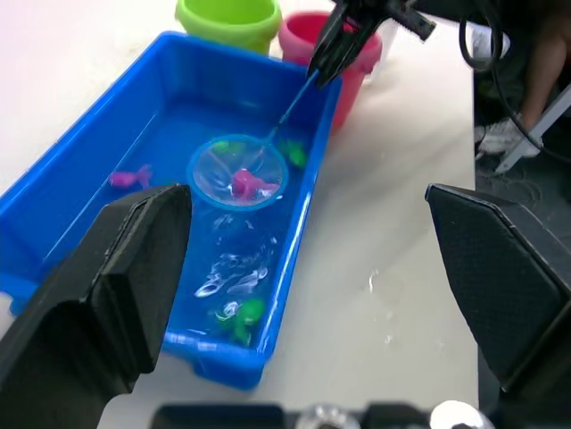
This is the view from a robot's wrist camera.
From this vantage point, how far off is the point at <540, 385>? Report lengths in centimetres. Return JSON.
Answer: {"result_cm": 6.2}
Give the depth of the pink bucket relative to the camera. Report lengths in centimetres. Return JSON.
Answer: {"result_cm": 36.0}
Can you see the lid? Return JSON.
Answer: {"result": false}
